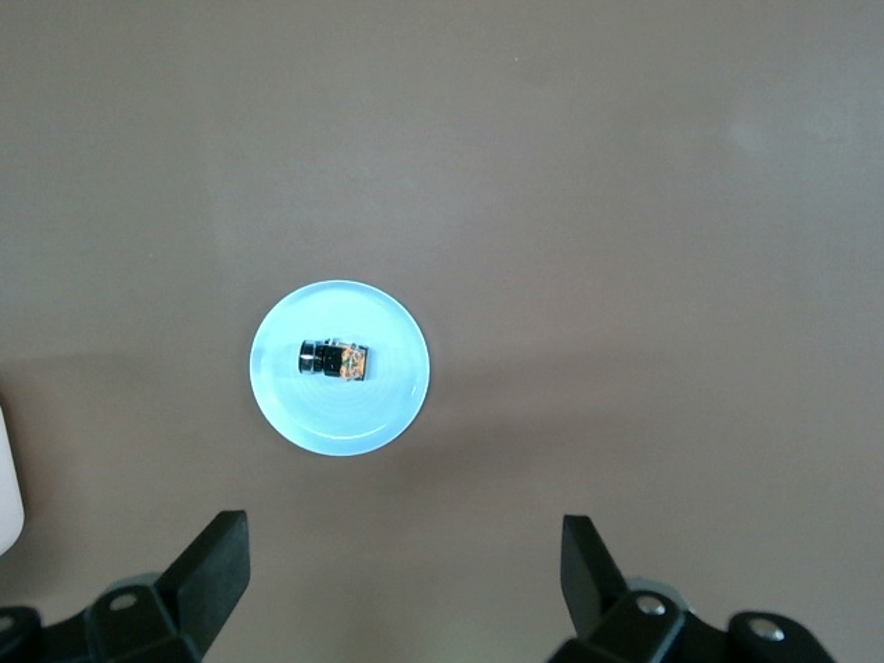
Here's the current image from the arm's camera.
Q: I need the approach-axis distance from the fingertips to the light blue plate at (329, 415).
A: 0.402 m in the pointing direction.
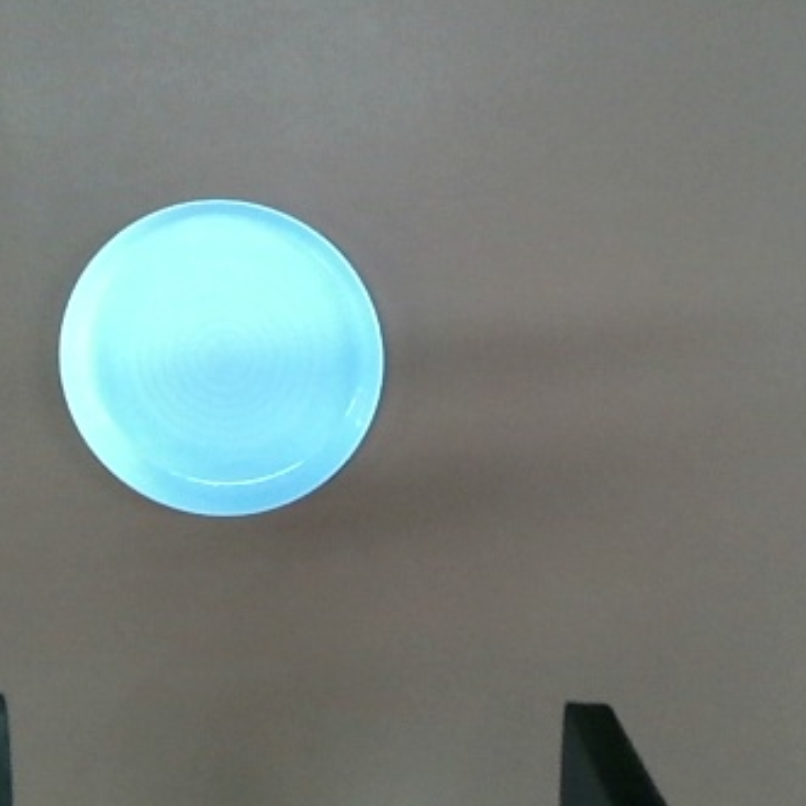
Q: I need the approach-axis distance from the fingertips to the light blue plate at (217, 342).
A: 0.393 m in the pointing direction.
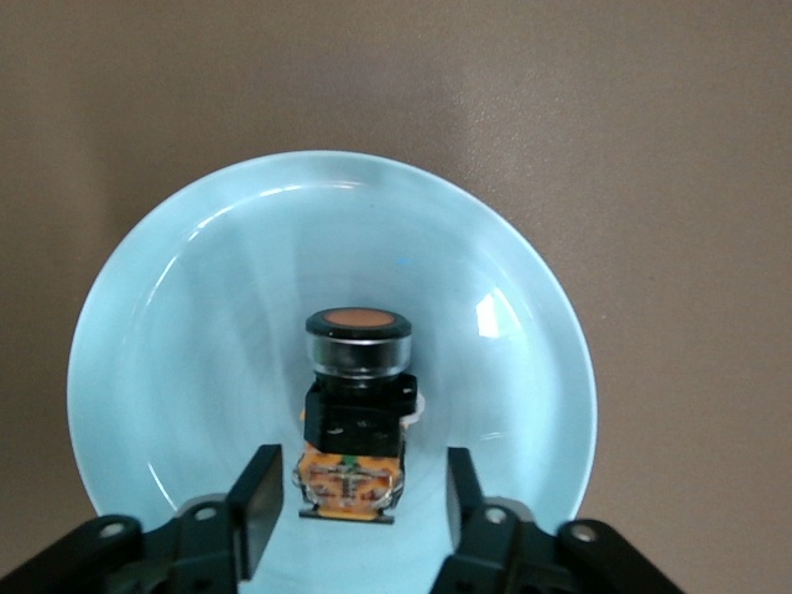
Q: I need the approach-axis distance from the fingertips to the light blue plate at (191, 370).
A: 0.019 m in the pointing direction.
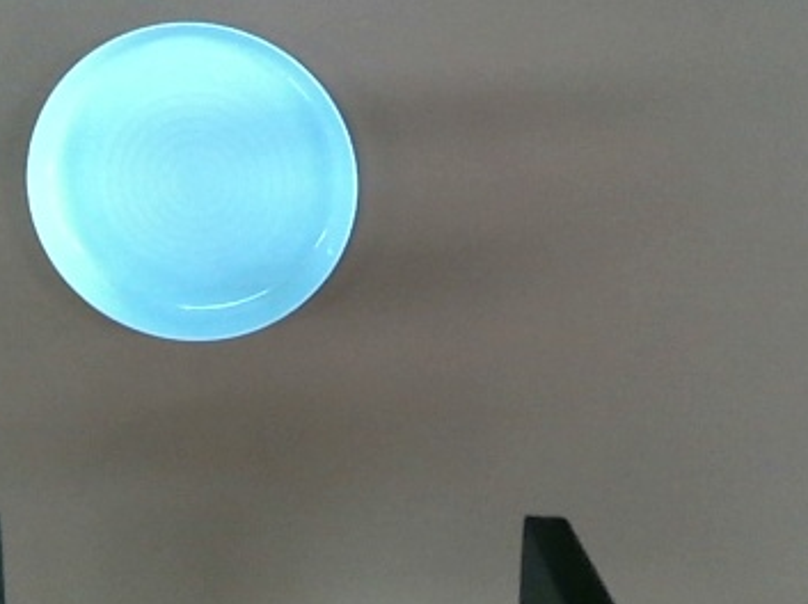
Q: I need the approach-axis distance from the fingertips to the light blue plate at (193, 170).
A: 0.350 m in the pointing direction.
